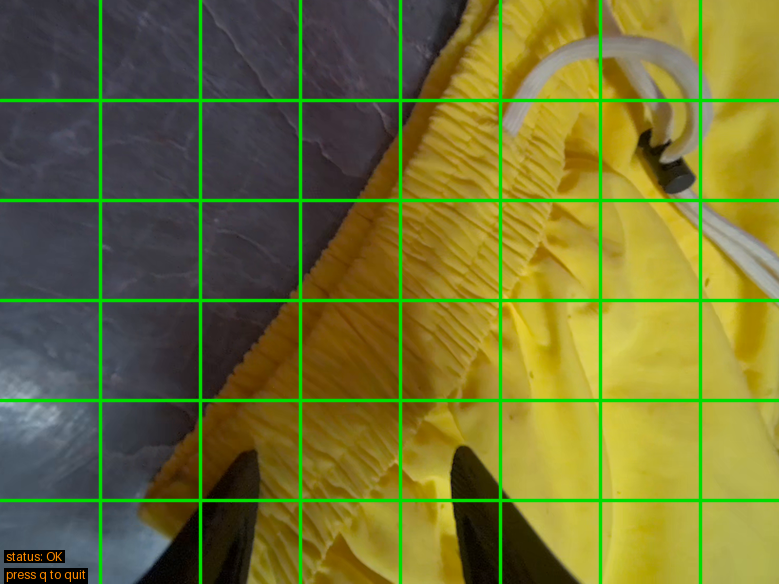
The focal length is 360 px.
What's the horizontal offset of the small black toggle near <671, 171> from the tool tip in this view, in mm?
right: 108
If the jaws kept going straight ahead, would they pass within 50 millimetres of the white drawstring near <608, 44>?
no
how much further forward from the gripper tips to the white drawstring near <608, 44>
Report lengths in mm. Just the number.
56
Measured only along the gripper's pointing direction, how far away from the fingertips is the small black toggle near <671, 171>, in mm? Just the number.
58
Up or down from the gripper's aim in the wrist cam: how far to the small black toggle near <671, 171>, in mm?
up: 61
